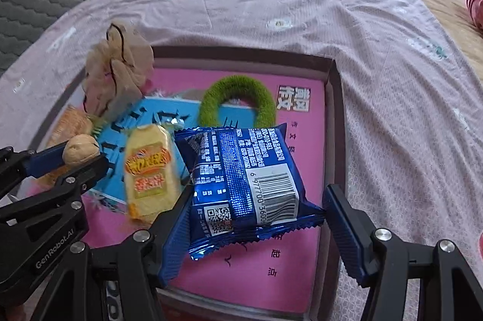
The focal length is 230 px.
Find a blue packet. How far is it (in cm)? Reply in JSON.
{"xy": [249, 192], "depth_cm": 10.1}
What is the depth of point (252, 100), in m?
0.211
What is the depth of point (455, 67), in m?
0.262
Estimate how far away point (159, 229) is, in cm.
7.7
